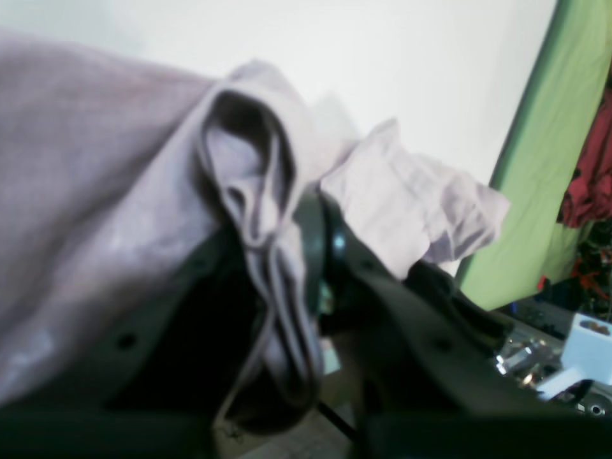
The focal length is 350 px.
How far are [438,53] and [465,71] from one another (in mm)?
51

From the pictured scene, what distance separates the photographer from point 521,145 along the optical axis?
44.6 centimetres

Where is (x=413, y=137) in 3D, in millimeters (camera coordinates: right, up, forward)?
(84, 72, 279)

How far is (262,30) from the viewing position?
0.521 ft

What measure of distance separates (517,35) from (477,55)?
8.2 centimetres

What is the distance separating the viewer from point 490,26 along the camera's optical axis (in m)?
0.301

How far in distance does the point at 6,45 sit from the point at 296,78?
0.401 feet

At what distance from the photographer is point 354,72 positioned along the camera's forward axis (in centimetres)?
21.0

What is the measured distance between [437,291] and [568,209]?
69.1cm

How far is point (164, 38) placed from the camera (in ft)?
0.432

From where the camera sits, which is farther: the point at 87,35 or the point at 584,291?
the point at 584,291

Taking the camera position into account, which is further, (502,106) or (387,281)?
(502,106)

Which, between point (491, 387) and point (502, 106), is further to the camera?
point (502, 106)

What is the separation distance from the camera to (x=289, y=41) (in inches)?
6.72

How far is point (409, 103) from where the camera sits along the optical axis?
0.260 metres

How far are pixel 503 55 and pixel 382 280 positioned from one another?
1.152 feet

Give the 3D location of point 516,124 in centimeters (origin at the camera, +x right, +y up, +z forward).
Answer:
(24.8, 12.4, 42.5)

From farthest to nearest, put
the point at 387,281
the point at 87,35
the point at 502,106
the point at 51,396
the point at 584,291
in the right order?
the point at 584,291 > the point at 502,106 > the point at 87,35 > the point at 387,281 > the point at 51,396

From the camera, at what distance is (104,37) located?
0.388 feet

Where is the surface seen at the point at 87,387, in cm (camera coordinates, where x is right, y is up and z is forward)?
(-3.4, -2.5, 5.1)

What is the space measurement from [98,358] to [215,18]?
0.456 ft

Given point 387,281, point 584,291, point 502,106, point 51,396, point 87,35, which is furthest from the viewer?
point 584,291

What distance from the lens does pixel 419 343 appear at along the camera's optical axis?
0.211 ft
